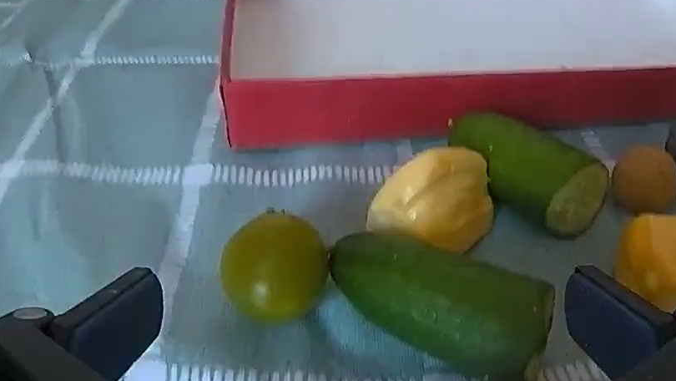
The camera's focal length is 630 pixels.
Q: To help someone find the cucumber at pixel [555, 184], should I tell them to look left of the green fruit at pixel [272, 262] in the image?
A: No
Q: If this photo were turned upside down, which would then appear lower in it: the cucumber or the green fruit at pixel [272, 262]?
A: The cucumber
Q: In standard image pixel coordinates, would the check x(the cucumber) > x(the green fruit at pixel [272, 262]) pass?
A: Yes
